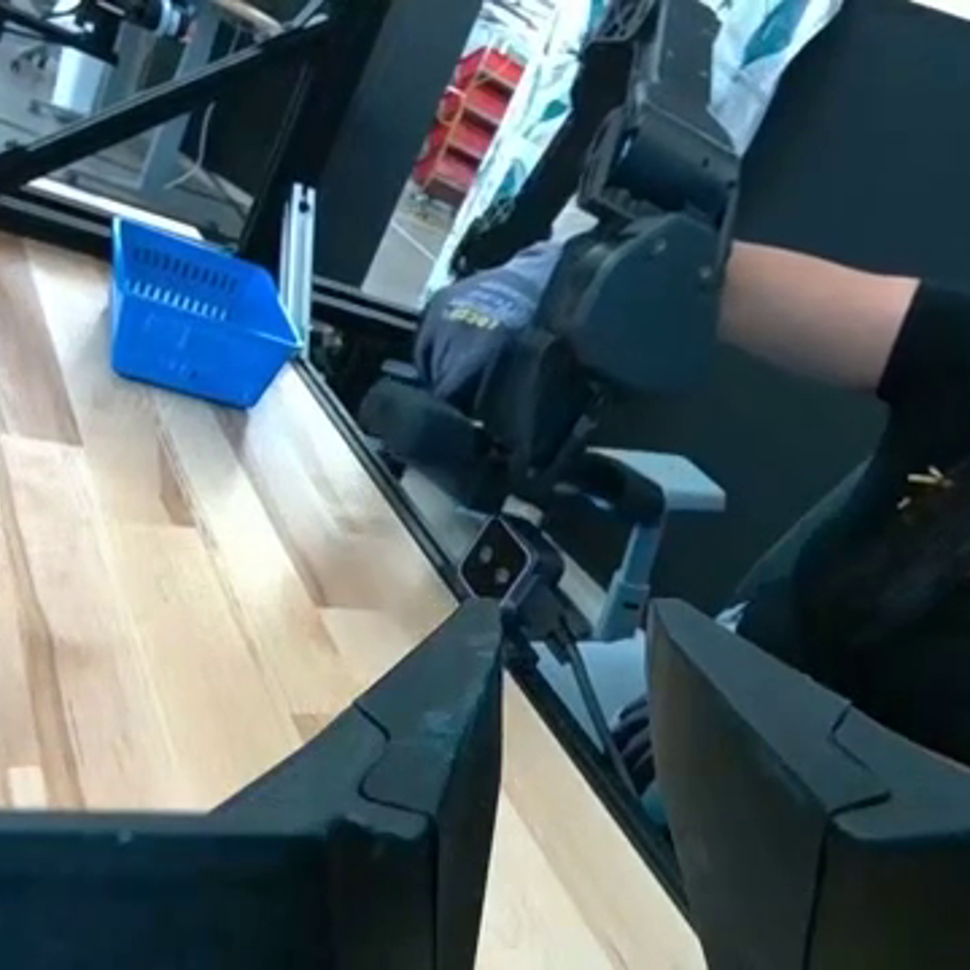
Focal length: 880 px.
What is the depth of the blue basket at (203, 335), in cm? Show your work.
Physical size ≈ 11.1 cm
Edges: (112, 294), (299, 345)
Size in the image = √((299 − 112)² + (345 − 294)²) = 194 px
Depth = focal length × physical size / size in the image = 880 × 11.1 / 194 = 50.4 cm
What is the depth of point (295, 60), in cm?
67.4
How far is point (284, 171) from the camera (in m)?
0.718
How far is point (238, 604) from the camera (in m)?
0.397
